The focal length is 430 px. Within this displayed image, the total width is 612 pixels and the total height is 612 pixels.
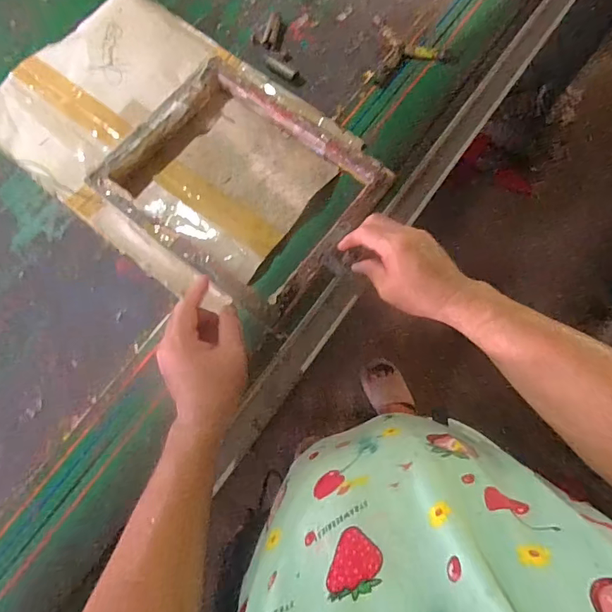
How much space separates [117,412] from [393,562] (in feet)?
1.276

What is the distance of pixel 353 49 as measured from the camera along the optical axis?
67.5 cm

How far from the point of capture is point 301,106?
0.635 m

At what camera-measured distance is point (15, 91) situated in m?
0.682

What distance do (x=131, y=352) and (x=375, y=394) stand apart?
101.0 centimetres

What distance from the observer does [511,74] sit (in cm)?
65.3

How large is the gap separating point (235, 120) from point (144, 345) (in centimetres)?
35.2

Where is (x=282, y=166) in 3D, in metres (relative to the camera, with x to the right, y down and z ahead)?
(-0.034, -0.202, 0.608)

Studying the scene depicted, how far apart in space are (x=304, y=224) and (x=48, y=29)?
59.3 cm

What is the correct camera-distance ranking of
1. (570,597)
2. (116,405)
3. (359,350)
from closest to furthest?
(570,597)
(116,405)
(359,350)

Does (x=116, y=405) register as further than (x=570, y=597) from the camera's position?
Yes

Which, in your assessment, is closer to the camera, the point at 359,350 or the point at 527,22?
the point at 527,22

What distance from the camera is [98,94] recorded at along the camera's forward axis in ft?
2.144

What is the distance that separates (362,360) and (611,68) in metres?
1.726

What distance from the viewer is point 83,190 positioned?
62.0 centimetres

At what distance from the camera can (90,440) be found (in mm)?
553

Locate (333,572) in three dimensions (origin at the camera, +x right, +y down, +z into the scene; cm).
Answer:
(1.9, 18.3, 32.2)

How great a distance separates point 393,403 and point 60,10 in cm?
131.0

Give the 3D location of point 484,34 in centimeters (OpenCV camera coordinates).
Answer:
(29.5, -45.1, 67.9)

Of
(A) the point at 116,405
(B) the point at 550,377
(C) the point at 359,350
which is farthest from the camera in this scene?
(C) the point at 359,350

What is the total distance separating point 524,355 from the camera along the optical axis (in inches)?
16.35

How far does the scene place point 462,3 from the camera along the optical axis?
687 millimetres

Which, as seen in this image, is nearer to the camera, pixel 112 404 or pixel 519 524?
pixel 519 524
